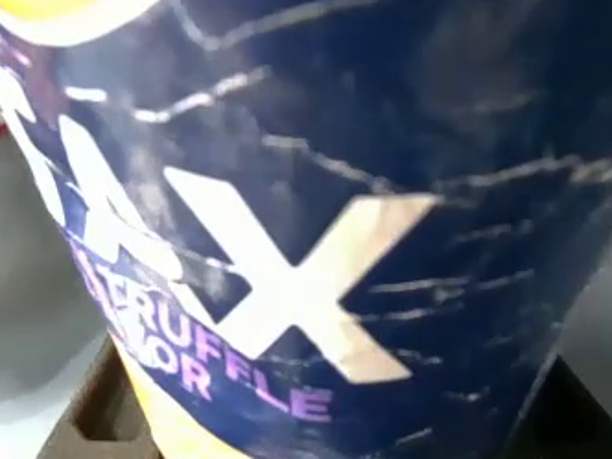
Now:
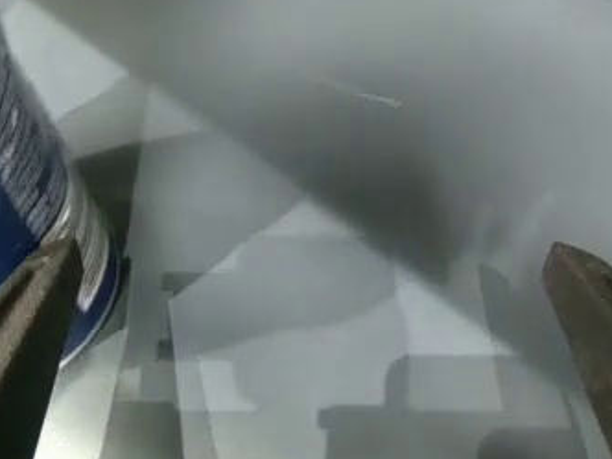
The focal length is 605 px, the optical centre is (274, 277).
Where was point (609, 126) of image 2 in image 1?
out of view
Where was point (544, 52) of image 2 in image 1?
out of view
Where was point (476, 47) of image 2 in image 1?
out of view
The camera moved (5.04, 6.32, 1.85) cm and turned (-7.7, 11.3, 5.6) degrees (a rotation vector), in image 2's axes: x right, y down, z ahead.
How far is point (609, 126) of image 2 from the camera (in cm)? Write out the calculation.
Same point in image 1: out of view, so can't triangulate
Estimated depth: about 20.0 cm
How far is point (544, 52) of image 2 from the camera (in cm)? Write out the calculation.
Same point in image 1: out of view, so can't triangulate
Estimated depth: about 21.4 cm
